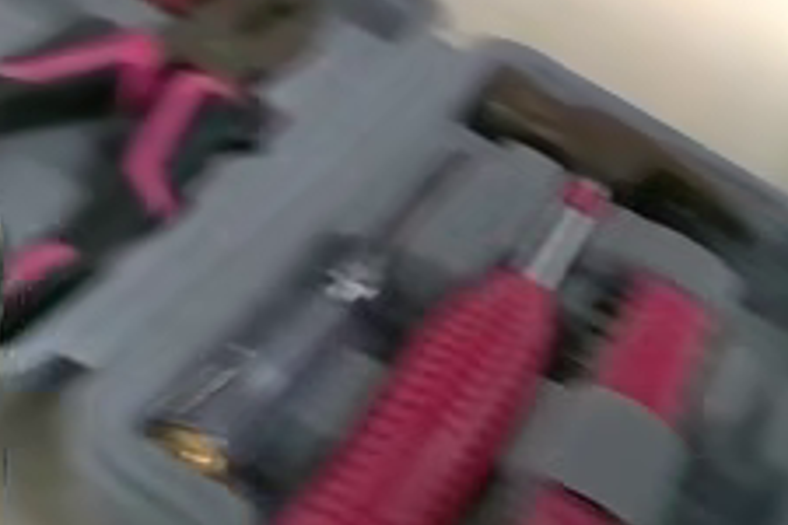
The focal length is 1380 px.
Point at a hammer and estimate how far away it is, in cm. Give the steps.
Position in the image: (656, 183)
Opposite edges: (482, 91), (756, 231)
Size in the image = √((756 - 482)² + (231 - 91)²) = 308 px
Physical size ≈ 7.3 cm
Depth = focal length · physical size / size in the image = 1380 · 7.3 / 308 = 32.7 cm
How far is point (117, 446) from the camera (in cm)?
20.6
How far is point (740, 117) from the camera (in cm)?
40.9
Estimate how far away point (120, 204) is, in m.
0.248
